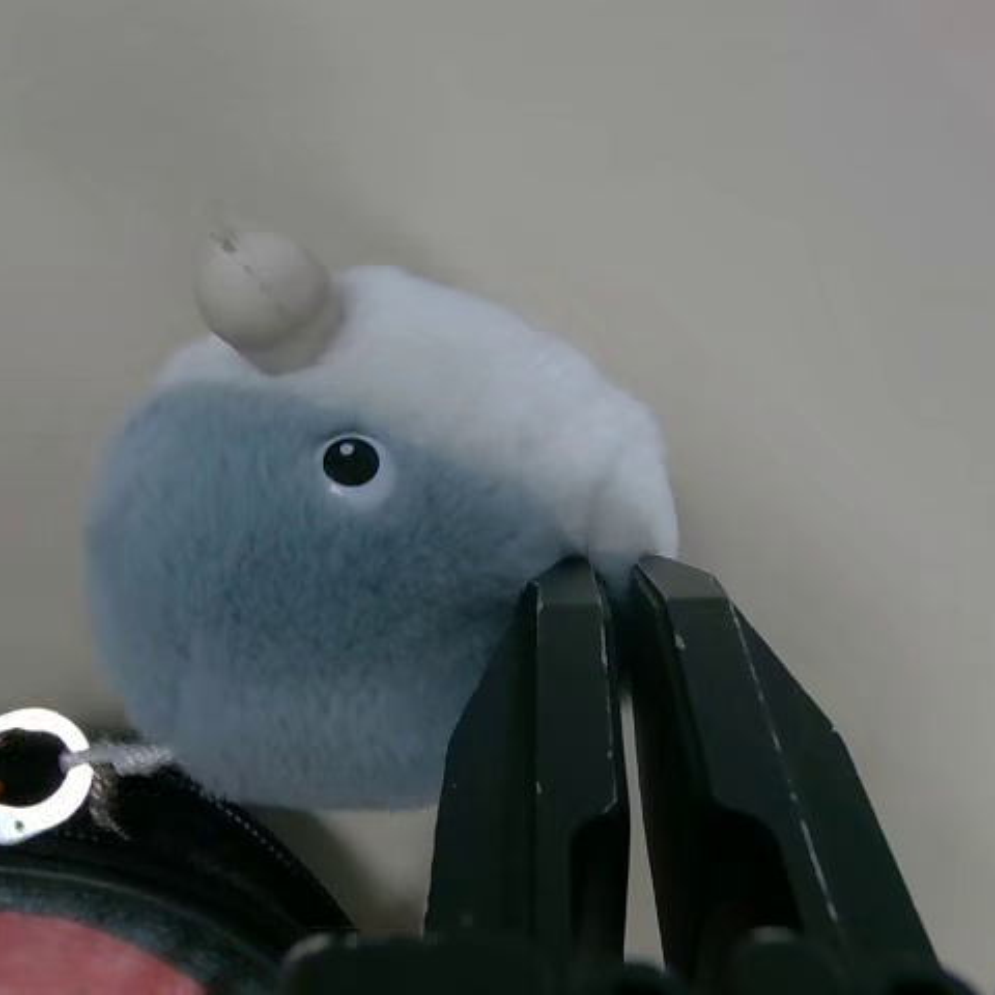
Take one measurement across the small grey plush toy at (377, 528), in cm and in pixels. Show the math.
Actual size ≈ 7.3 cm
Edges: (240, 799), (491, 306)
Apparent size = √((491 - 240)² + (799 - 306)²) = 553 px
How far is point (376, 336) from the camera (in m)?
0.103
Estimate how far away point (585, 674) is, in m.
0.071
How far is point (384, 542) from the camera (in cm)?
9.6
